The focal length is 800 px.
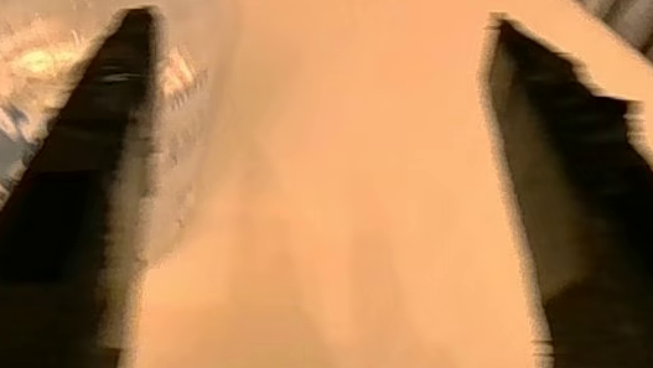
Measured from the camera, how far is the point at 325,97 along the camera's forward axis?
30.0 centimetres

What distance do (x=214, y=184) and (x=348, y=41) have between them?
0.315ft

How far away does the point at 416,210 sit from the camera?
276 mm

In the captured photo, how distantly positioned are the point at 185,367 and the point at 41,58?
101 millimetres

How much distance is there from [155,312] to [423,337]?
0.079 metres

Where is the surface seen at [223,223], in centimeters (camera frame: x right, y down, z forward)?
(-3.3, 1.2, 25.5)

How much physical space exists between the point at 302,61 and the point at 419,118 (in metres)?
0.050

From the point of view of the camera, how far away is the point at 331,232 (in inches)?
10.32

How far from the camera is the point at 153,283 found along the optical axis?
236mm

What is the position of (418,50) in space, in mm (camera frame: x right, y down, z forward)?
(37, -56, 331)

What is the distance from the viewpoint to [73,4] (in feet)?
0.493

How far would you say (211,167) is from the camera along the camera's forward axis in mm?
268

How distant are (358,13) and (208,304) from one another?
0.156 metres

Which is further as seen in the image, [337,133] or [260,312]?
[337,133]

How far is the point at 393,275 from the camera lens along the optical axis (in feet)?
0.845

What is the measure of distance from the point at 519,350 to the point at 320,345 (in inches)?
2.40

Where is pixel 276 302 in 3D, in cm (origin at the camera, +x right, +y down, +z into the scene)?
(-1.5, 3.5, 24.2)

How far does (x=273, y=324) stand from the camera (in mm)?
238

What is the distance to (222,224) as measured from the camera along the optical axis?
254 mm
